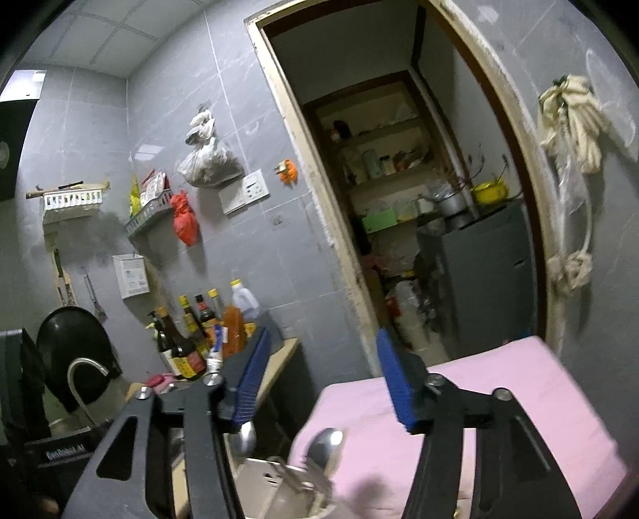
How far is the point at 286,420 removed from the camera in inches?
35.75

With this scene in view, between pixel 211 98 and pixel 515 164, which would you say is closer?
pixel 515 164

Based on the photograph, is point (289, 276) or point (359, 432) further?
point (289, 276)

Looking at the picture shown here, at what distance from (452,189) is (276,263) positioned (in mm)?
1507

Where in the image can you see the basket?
(276, 491)

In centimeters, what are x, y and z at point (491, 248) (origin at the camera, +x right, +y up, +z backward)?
(77.0, 9.4, -92.0)

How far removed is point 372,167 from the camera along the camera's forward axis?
5.968ft

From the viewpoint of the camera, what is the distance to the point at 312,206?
0.70m

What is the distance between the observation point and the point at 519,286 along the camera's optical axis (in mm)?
928

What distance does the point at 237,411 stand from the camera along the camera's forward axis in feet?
0.23

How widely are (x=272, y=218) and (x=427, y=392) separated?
27.87 inches

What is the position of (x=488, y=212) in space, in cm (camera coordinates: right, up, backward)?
(78.3, 26.4, -94.1)

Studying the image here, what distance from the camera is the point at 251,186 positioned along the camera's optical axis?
2.322 feet

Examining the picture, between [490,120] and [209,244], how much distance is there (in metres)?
1.40

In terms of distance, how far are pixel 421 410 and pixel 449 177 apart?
1.96 meters

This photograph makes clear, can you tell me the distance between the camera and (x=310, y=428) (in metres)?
0.37

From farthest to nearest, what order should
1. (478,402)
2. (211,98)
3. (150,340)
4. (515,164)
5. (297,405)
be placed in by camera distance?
(297,405) → (150,340) → (211,98) → (515,164) → (478,402)

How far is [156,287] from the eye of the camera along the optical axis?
860 millimetres
